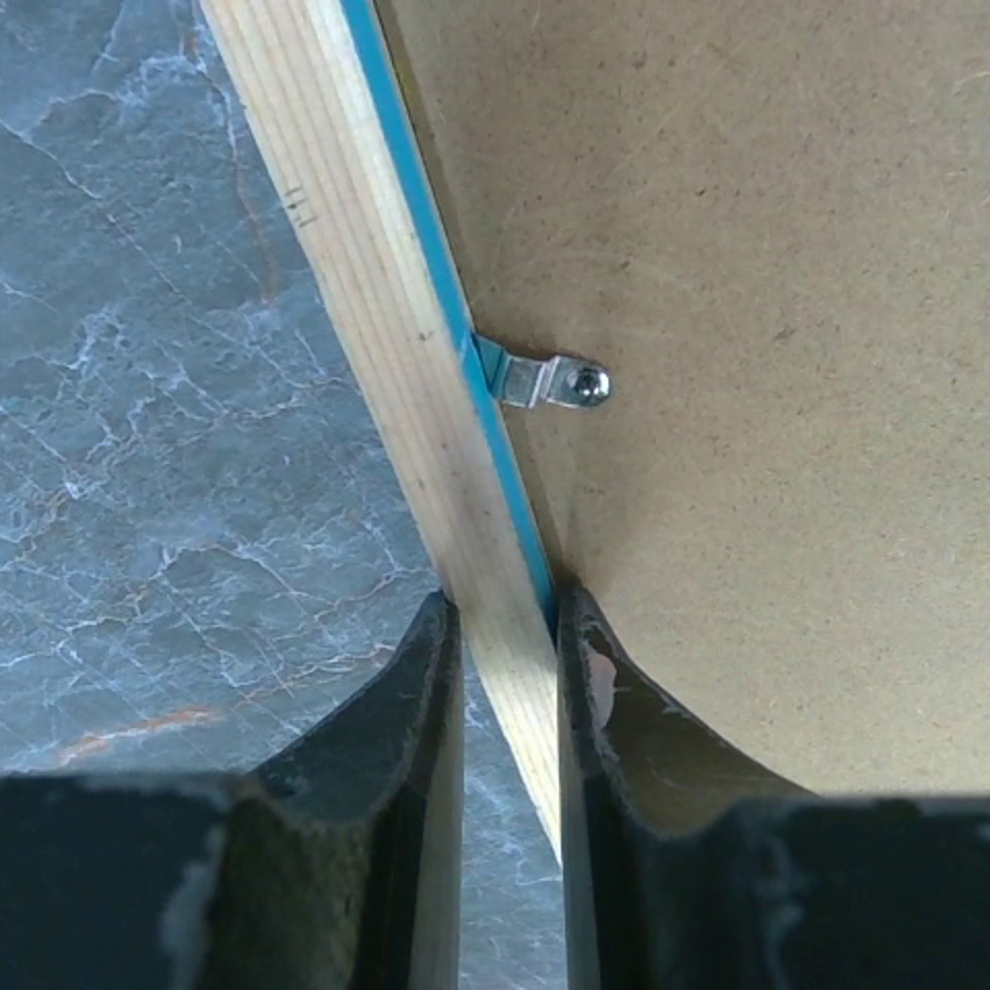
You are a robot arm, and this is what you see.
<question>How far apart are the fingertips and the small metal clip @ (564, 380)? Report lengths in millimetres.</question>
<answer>41</answer>
